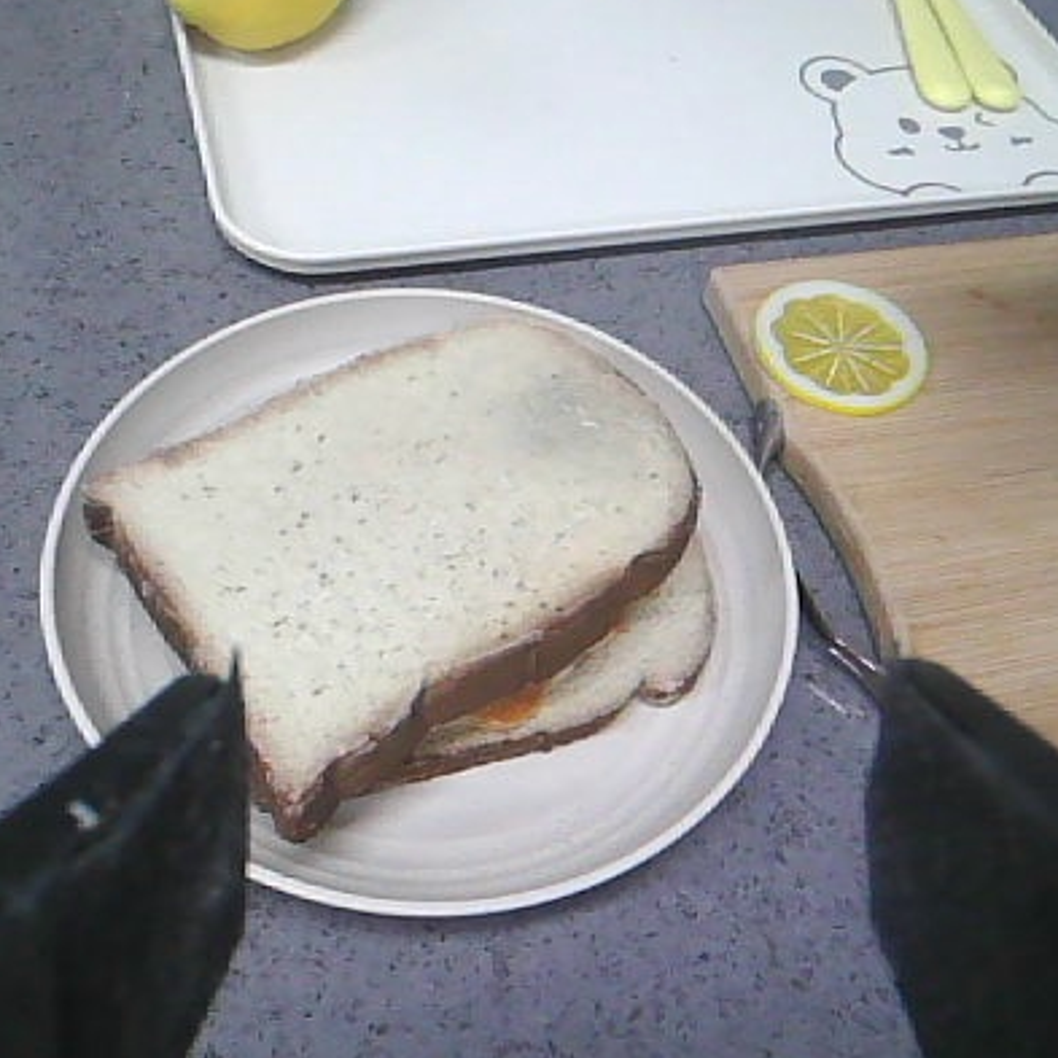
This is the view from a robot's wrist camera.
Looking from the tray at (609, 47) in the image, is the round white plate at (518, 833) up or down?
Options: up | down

down

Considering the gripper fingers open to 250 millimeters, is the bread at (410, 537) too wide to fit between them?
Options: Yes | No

No

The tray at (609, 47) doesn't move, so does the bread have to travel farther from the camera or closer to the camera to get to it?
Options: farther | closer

farther

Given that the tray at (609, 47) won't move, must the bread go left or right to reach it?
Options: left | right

right

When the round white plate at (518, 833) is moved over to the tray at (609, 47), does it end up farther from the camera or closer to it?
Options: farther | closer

farther

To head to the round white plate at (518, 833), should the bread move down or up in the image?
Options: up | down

down

